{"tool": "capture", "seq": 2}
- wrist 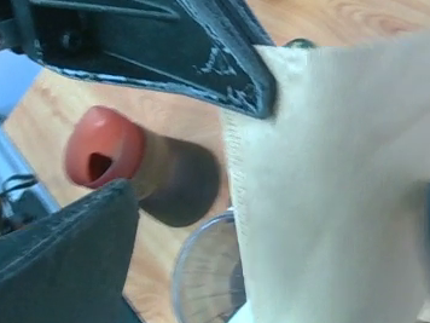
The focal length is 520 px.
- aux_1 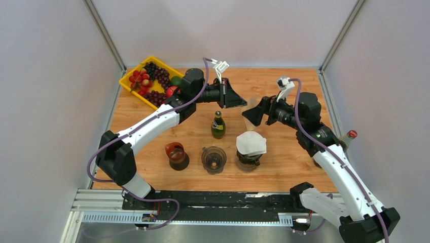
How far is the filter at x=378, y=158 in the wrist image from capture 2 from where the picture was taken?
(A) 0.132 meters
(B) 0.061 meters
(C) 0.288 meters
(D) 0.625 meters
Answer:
(A) 0.132 meters
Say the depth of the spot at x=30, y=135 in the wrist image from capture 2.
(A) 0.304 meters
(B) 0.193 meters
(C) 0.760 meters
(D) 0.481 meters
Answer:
(C) 0.760 meters
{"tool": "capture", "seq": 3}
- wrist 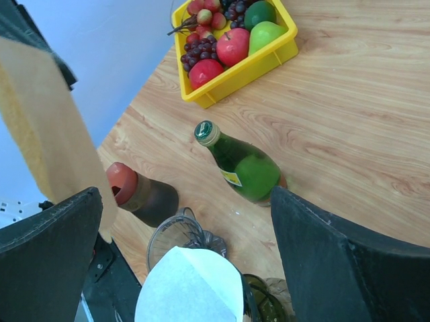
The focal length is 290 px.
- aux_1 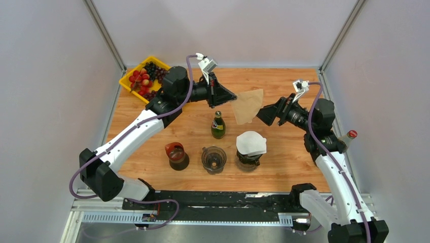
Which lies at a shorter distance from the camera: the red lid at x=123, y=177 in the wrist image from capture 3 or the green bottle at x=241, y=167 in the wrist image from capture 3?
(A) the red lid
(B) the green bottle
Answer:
(B) the green bottle
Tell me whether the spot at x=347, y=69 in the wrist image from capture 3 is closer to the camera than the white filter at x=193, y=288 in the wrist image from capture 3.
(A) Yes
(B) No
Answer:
(B) No
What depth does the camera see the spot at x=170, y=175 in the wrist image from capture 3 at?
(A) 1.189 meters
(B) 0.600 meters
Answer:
(B) 0.600 meters
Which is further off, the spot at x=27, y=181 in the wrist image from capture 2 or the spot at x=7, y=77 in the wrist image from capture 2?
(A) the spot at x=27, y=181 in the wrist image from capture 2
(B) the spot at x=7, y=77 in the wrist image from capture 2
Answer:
(B) the spot at x=7, y=77 in the wrist image from capture 2
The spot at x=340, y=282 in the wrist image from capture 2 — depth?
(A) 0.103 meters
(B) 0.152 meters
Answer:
(B) 0.152 meters
